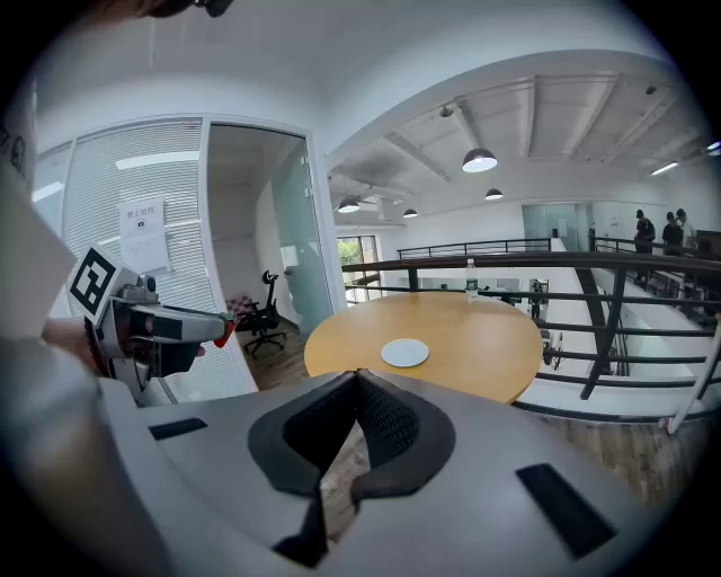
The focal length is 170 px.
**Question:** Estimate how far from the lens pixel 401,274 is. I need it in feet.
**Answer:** 22.2

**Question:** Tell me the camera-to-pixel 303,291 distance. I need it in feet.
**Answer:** 6.5

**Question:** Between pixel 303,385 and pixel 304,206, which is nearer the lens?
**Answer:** pixel 303,385

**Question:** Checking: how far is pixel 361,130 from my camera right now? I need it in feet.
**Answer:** 3.9

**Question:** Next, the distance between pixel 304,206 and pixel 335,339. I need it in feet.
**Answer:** 4.7

